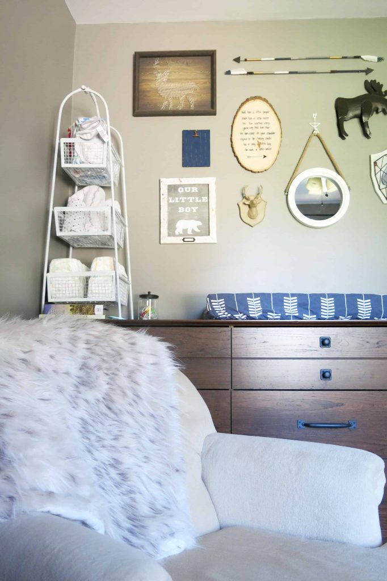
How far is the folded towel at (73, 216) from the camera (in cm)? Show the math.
Edge pixels: (74, 200), (73, 232)
True size ~ 17.1 cm
Size in pixels = sqrt((74 - 73)**2 + (232 - 200)**2) = 32 px
Focal length ~ 460 px
Distance = focal length * true size / size in pixels = 460 * 17.1 / 32 = 245.8 cm
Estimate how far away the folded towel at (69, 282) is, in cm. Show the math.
Edge pixels: (67, 258), (67, 301)
True size ~ 22.0 cm
Size in pixels = 301 - 258 = 43 px
Distance = focal length * true size / size in pixels = 460 * 22.0 / 43 = 235.3 cm
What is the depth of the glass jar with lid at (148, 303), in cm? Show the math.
Edge pixels: (148, 291), (148, 319)
True size ~ 15.8 cm
Size in pixels = 319 - 291 = 28 px
Distance = focal length * true size / size in pixels = 460 * 15.8 / 28 = 259.6 cm
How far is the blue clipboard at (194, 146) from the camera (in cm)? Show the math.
Edge pixels: (196, 129), (196, 167)
True size ~ 23.4 cm
Size in pixels = 167 - 129 = 38 px
Distance = focal length * true size / size in pixels = 460 * 23.4 / 38 = 283.3 cm
